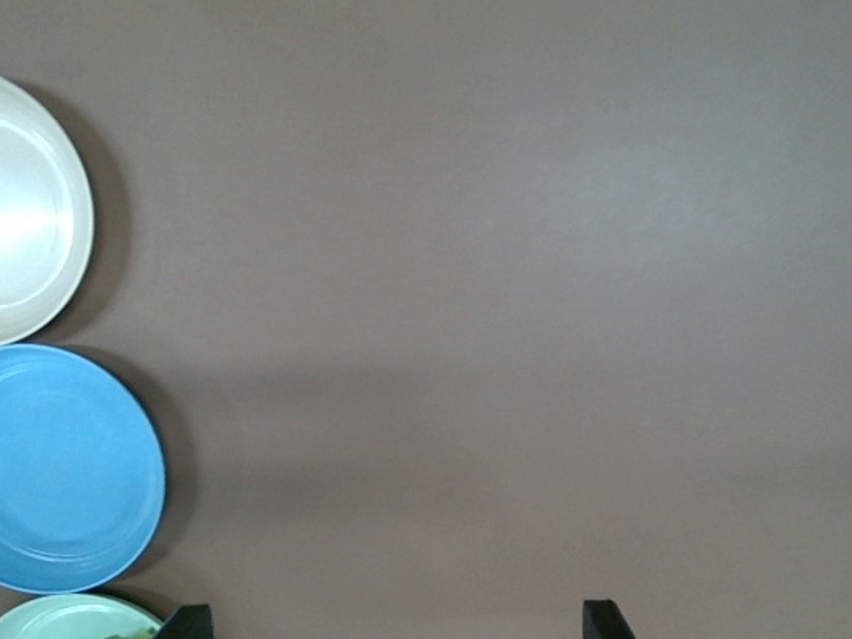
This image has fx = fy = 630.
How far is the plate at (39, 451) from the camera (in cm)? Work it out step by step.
True span ≈ 20.0 cm
Edges: (42, 346), (42, 592)
Span in the image = 592 - 346 = 246 px
Depth = focal length × true span / span in the image = 630 × 20.0 / 246 = 51.2 cm
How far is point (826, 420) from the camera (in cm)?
49.0
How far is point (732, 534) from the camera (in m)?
0.505
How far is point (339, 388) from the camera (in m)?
0.495
